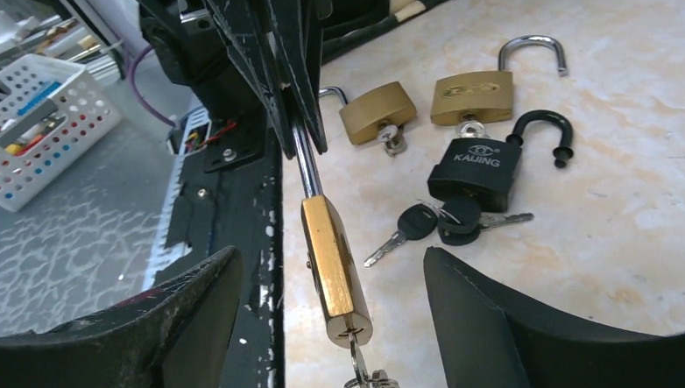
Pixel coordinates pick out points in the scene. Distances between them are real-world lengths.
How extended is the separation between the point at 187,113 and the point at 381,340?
0.415 m

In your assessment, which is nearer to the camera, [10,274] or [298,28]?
[298,28]

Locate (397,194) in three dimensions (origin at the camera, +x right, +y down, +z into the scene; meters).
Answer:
(0.044, 0.001, 0.306)

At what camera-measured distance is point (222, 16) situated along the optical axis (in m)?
0.151

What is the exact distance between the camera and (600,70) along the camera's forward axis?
0.313 meters

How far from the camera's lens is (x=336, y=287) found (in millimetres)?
118

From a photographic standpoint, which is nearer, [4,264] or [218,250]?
[218,250]

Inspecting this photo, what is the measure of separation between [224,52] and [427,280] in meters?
0.347

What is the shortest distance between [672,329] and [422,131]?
0.220 meters

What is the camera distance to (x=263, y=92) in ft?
0.526

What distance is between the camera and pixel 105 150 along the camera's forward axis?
1.719 feet

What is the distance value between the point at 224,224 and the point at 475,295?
0.292 m

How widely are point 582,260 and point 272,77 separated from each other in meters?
0.205

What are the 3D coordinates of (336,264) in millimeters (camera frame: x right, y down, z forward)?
(-2, 23, 121)

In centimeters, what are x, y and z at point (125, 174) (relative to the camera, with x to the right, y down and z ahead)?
(-26.6, -2.3, 46.5)

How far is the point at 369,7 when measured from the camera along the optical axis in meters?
0.472

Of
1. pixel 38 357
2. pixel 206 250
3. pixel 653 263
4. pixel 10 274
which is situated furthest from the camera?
pixel 10 274

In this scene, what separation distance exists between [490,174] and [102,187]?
17.54 inches

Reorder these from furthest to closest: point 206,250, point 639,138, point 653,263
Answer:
1. point 206,250
2. point 639,138
3. point 653,263

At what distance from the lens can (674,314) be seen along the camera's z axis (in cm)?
19.1

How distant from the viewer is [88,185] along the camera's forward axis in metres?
0.479

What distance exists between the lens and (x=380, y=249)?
276mm

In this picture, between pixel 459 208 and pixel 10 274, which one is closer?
pixel 459 208
